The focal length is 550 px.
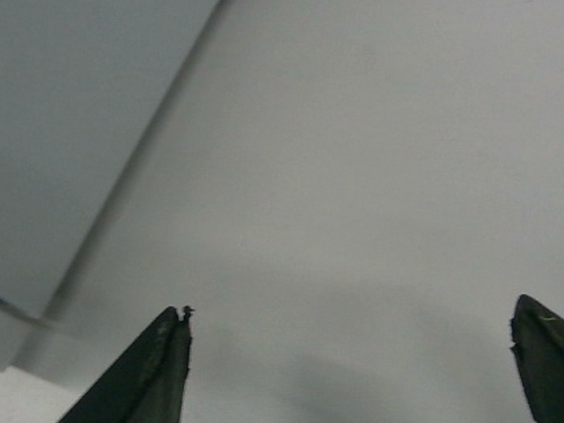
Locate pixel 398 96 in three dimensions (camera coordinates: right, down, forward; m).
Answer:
(0.042, -0.042, 0.194)

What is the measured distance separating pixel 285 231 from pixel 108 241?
2.53 inches

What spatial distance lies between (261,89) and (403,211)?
0.082 m

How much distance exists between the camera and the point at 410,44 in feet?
0.675

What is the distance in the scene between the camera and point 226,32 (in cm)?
23.7

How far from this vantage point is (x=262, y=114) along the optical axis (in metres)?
0.208

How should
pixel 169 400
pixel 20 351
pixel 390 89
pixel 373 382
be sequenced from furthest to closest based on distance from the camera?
pixel 390 89 → pixel 20 351 → pixel 373 382 → pixel 169 400

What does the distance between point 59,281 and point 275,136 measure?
88 millimetres

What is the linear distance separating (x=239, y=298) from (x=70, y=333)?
5.5 cm

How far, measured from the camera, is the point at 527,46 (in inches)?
7.41

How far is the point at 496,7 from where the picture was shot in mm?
203

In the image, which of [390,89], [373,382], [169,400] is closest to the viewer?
[169,400]

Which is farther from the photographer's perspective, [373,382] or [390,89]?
[390,89]

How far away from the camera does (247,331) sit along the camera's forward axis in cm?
16.1

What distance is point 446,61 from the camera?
196 millimetres

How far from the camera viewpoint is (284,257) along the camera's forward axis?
0.172m

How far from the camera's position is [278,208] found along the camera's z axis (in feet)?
0.597

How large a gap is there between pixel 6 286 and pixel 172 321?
0.322 ft

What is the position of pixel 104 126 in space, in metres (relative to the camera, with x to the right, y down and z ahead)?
(-0.056, -0.027, 0.172)

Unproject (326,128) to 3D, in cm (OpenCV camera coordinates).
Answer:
(1.6, -3.1, 19.6)

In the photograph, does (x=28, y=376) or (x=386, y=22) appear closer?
(x=28, y=376)
